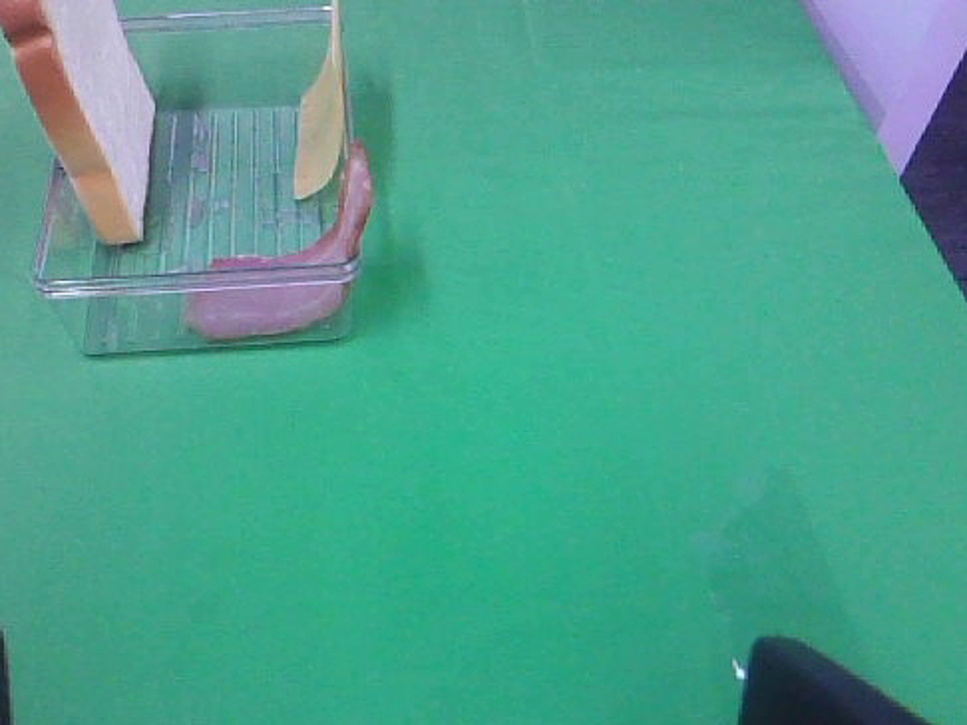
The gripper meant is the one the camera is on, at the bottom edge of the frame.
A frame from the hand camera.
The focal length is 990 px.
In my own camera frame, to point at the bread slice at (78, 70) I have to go up.
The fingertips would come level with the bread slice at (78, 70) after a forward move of 13.5 inches.
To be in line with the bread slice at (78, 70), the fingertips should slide 4.7 inches left.
